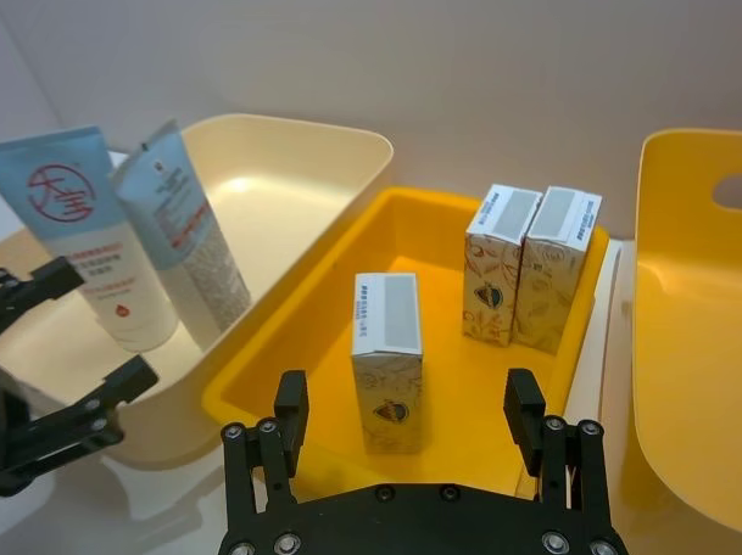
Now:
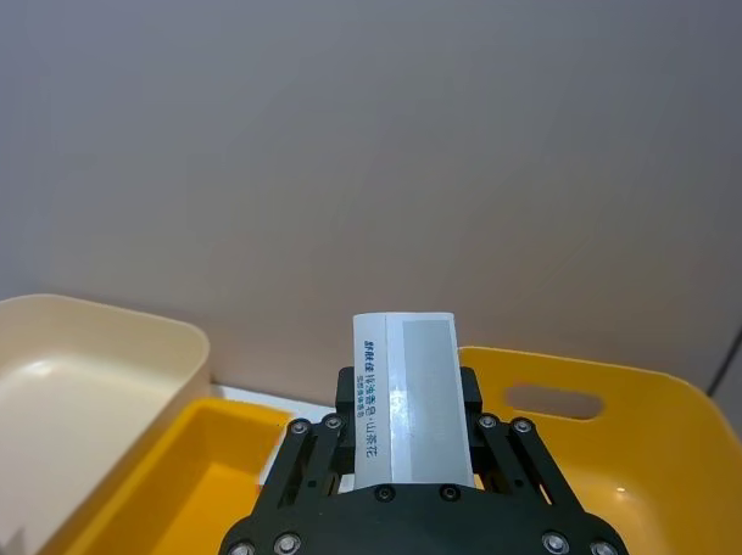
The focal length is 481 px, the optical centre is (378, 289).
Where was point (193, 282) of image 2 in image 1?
[375, 87]
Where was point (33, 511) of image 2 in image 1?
[254, 285]
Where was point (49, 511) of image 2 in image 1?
[266, 285]
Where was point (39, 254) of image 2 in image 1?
[233, 74]
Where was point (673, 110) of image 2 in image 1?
out of view
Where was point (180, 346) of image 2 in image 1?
[362, 155]
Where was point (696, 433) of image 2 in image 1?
out of view
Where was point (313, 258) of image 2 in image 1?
[506, 41]
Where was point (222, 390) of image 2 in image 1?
hidden
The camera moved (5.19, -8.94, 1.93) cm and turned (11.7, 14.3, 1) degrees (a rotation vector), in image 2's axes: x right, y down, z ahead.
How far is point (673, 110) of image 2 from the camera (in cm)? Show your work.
Match in image 1: out of view, so can't triangulate
Depth: about 28.7 cm
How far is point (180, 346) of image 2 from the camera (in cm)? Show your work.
Match in image 1: (362, 155)
Lens distortion: small
Corrected for the turn = (362, 155) rotated by (-11.7, -14.3, -1) degrees = (239, 255)
Disparity in y = 255 - 346 = -91 px
Pixels from centre = 255 - 289 = -34 px
Depth = (focal length * move down - pixels from centre * move ahead) / disparity = (481 * (-8.94) - (-34) * 1.93) / (-91) = (-4300.14 - (-65.62)) / (-91) = -4234.52 / (-91) = 46.5 cm
